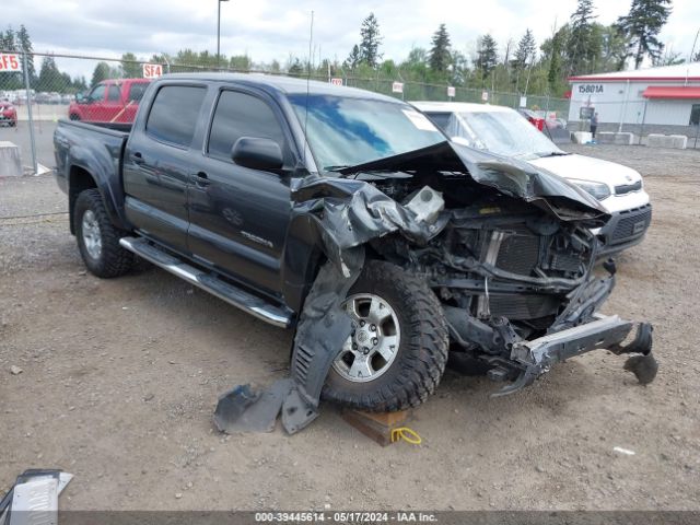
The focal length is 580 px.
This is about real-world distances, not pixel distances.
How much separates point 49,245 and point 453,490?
5688 millimetres

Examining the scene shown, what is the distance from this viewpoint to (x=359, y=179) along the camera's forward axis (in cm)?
363

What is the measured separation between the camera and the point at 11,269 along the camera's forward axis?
230 inches

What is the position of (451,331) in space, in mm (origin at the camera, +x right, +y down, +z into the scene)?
(573, 394, 3283)

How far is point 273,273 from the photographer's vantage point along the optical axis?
147 inches

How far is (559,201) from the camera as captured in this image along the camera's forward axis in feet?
10.8

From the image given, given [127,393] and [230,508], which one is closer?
[230,508]

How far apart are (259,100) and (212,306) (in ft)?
6.34

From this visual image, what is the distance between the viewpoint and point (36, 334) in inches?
175

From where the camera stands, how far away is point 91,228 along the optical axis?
571 centimetres

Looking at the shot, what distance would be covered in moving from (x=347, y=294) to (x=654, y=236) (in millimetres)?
6634

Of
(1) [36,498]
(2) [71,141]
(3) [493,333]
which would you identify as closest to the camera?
(1) [36,498]

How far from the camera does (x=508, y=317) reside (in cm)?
353

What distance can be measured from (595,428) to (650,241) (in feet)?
17.8

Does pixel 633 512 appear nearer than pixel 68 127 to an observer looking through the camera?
Yes

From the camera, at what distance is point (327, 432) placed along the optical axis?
332 centimetres

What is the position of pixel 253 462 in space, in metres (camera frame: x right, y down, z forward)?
(-0.51, 1.04, 3.03)

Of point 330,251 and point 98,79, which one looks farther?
point 98,79

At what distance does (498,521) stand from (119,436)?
204 cm

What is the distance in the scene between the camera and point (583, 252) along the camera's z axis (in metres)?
3.66

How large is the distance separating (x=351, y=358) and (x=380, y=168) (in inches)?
46.8

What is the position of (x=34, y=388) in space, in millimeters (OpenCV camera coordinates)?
(-2000, 801, 3672)

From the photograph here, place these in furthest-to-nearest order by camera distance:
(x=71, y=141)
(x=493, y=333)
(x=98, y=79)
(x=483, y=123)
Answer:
(x=98, y=79) > (x=483, y=123) > (x=71, y=141) > (x=493, y=333)
